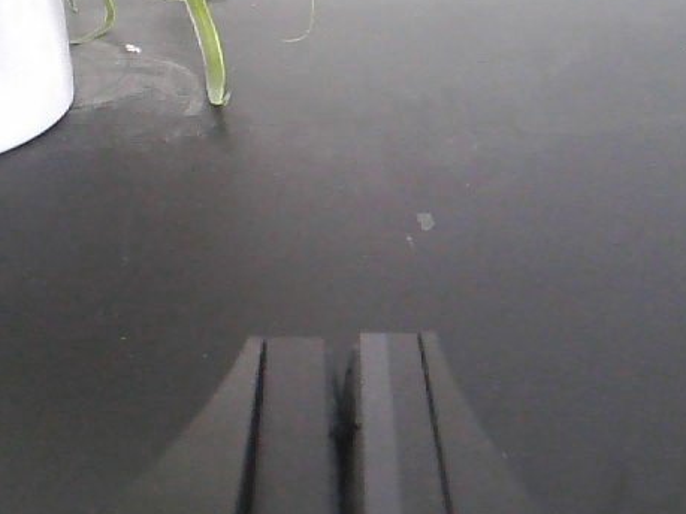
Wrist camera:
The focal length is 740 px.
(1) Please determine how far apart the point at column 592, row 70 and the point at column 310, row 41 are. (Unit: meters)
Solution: 0.200 meters
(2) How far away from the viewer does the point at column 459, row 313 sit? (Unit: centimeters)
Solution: 31.4 centimeters
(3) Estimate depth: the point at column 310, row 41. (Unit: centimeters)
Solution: 53.5 centimeters
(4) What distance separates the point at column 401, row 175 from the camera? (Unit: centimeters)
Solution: 39.4 centimeters
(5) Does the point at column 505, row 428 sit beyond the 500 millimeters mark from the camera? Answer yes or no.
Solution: No
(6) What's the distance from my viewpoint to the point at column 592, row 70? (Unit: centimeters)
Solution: 48.2 centimeters
